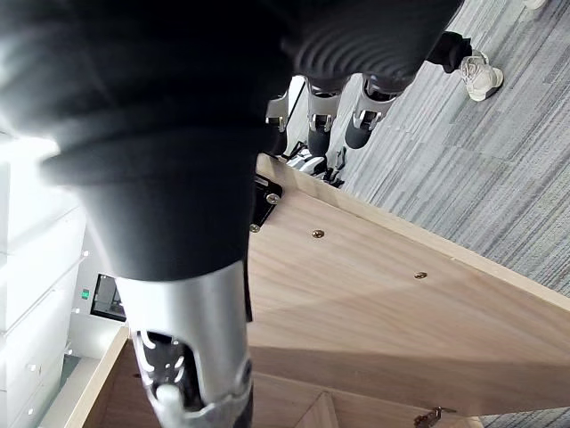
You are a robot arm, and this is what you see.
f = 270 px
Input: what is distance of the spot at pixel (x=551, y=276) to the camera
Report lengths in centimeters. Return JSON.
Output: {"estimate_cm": 63.5}
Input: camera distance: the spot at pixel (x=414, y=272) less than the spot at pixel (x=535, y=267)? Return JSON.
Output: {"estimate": true}
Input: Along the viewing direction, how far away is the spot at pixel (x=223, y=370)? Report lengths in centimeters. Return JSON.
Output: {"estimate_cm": 6.4}
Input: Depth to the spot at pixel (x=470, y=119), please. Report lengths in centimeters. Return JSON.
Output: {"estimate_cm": 103.7}
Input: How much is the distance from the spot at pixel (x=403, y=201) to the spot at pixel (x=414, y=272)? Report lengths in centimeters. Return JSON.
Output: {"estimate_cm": 120.6}
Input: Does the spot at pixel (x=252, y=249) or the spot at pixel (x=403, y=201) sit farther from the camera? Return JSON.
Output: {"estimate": "spot at pixel (x=403, y=201)"}
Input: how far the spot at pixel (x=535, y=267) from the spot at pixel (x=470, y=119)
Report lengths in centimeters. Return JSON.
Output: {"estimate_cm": 64.1}
